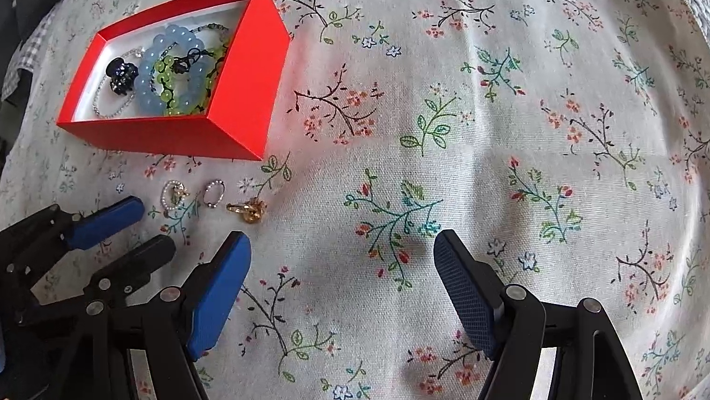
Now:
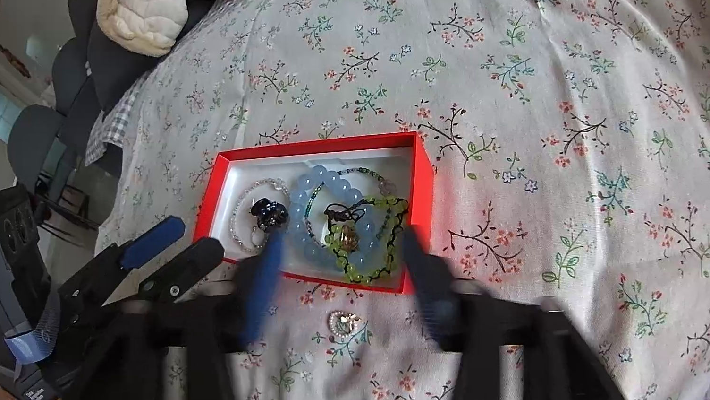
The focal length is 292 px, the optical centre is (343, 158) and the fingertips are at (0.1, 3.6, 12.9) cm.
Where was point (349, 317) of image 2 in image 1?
[184, 186]
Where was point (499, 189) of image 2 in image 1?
[356, 53]
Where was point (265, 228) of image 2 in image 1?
[115, 88]
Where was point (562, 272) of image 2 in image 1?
[427, 139]
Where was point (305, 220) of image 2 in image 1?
[150, 76]
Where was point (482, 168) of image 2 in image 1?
[341, 34]
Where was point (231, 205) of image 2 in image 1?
[98, 81]
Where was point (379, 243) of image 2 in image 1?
[205, 82]
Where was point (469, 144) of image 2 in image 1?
[331, 13]
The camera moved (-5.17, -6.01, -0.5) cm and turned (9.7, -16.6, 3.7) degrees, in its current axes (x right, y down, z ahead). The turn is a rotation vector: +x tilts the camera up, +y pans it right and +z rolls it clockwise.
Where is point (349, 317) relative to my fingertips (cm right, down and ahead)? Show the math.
Same point in image 1: (184, 186)
Lens distortion: too large to triangulate
Depth ≈ 18.5 cm
Right of the camera ≈ 0.5 cm
Down from the camera ≈ 11.2 cm
From the fingertips = (right, down, depth) - fingertips = (0.5, 11.2, 18.5) - (0.1, 3.6, 12.9) = (0.4, 7.6, 5.6) cm
Between the fingers? no
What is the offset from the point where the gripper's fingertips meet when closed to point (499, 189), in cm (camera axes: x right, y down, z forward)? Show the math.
Same point in image 1: (356, 53)
Lens distortion: too large to triangulate
Depth ≈ 17.9 cm
Right of the camera ≈ 10.8 cm
Down from the camera ≈ 2.1 cm
From the fingertips = (right, down, depth) - fingertips = (10.8, 2.1, 17.9) - (0.1, 3.6, 12.9) = (10.7, -1.5, 5.0) cm
Between the fingers? no
